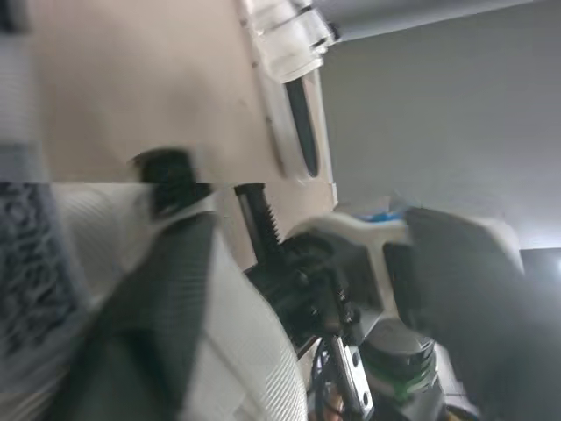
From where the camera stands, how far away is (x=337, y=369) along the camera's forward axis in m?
0.168

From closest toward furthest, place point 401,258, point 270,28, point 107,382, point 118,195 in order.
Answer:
point 107,382
point 118,195
point 401,258
point 270,28

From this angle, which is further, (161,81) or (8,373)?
(161,81)

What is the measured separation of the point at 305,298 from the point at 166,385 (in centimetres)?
9.2

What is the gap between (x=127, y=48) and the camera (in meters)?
0.146

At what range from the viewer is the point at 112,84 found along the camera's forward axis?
136 mm

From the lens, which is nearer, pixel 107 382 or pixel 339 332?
pixel 107 382

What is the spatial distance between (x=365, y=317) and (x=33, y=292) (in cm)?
13.9

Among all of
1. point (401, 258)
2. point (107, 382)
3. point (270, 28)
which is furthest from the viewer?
point (270, 28)

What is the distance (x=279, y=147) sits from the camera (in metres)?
0.328

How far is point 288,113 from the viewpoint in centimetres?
32.2

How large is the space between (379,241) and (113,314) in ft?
0.416

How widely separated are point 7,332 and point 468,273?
0.135m

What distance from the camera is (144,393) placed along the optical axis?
0.063m

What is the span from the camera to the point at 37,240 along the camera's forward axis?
74mm

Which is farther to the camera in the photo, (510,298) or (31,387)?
(510,298)

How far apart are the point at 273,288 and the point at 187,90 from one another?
119mm

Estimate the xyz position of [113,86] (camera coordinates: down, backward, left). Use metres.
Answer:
(-0.049, -0.136, 0.068)

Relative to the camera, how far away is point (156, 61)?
0.164 meters

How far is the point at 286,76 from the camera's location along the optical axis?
0.991 ft

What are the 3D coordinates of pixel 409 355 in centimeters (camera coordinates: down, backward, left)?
(12.1, -28.1, -10.4)

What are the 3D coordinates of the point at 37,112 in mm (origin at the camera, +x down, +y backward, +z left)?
(-29, -104, 76)

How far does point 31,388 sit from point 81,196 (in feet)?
0.138
